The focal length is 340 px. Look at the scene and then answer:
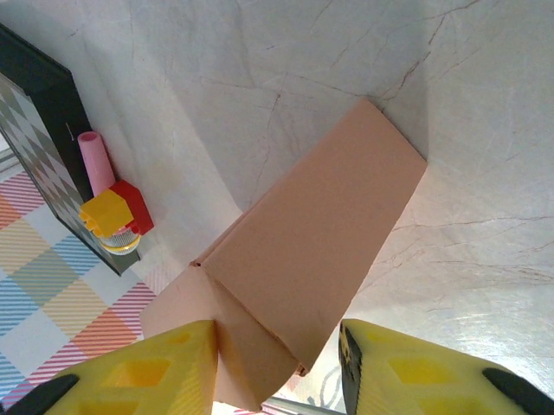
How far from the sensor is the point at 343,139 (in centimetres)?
12.4

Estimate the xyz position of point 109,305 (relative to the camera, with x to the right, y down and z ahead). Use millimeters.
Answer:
(-344, 204, 711)

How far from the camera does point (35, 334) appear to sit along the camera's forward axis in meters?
0.644

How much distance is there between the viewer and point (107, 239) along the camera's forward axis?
1.392 ft

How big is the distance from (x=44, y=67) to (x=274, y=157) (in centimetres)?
25.7

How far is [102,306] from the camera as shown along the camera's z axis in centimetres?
70.6

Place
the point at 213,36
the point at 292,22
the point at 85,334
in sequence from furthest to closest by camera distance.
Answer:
the point at 85,334 → the point at 213,36 → the point at 292,22

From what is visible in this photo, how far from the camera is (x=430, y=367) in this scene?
6.9cm

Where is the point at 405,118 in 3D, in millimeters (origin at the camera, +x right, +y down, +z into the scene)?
(54, -37, 138)

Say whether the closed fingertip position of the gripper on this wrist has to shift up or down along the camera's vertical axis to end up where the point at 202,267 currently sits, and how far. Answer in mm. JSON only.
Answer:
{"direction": "up", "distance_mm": 20}

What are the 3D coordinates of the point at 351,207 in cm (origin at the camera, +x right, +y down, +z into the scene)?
(2.6, 0.0, 11.4)

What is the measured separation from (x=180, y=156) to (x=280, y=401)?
1.591 feet

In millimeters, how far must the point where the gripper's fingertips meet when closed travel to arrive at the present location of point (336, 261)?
28

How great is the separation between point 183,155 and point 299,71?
0.468ft

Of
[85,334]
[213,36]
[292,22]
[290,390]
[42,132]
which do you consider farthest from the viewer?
[85,334]

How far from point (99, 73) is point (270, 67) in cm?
18.3

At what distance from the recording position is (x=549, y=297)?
14.6 centimetres

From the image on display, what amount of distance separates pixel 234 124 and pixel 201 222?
0.144 metres

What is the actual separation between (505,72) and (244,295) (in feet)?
0.351

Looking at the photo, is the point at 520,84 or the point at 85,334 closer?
the point at 520,84

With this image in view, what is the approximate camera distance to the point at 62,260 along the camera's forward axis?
2.318 ft

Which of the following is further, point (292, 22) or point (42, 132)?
point (42, 132)

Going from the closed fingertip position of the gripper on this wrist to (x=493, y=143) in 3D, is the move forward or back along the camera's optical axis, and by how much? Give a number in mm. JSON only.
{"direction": "forward", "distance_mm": 30}

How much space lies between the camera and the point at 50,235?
0.714m

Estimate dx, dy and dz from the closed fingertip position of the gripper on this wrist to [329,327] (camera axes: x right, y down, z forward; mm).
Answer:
(14, -2, 2)

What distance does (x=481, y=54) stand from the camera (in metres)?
0.109

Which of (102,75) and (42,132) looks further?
(42,132)
